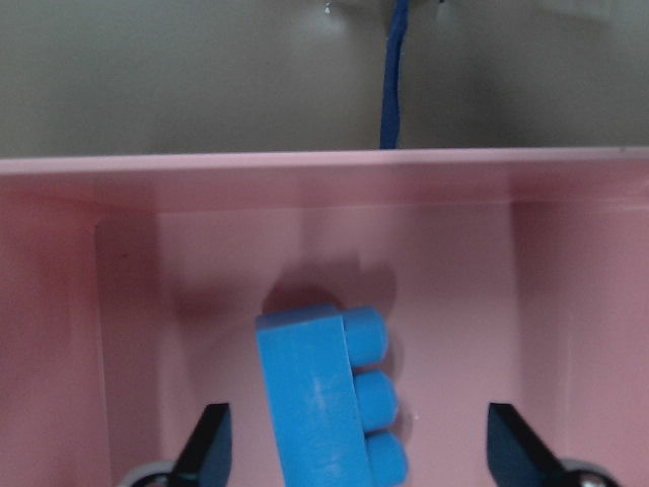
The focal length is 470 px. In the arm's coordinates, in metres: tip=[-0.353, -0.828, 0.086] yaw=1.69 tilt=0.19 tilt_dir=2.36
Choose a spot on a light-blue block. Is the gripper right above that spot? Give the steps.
Light-blue block: at (326, 408)
Going straight down, the gripper lands at: (339, 375)
Error right in the picture ≈ -0.006 m
Error up in the picture ≈ -0.014 m
Picture right, in the arm's axes = (cos(yaw), sin(yaw)) = (cos(1.69), sin(1.69)) = (-0.119, 0.993)
Picture up, in the arm's axes = (-sin(yaw), cos(yaw)) = (-0.993, -0.119)
Move = error right × picture right + error up × picture up = -0.006 × (-0.119, 0.993) + (-0.014) × (-0.993, -0.119) = (0.015, -0.004) m
Goal = tip + move = (-0.353, -0.828) + (0.015, -0.004) = (-0.338, -0.832) m
Length of the move = √(0.015² + (-0.004)²) = 0.016 m
Lined up (within 0.02 m)? 0.016 < 0.02, so yes
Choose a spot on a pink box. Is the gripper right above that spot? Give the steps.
Pink box: at (501, 261)
Going straight down, the gripper lands at: (339, 375)
Error right in the picture ≈ 0.096 m
Error up in the picture ≈ 0.048 m
Picture right, in the arm's axes = (cos(yaw), sin(yaw)) = (cos(1.69), sin(1.69)) = (-0.119, 0.993)
Picture up, in the arm's axes = (-sin(yaw), cos(yaw)) = (-0.993, -0.119)
Move = error right × picture right + error up × picture up = 0.096 × (-0.119, 0.993) + 0.048 × (-0.993, -0.119) = (-0.059, 0.090) m
Goal = tip + move = (-0.353, -0.828) + (-0.059, 0.090) = (-0.412, -0.738) m
Length of the move = √((-0.059)² + 0.090²) = 0.108 m
Lined up (within 0.02 m)? 0.108 ≥ 0.02, so no
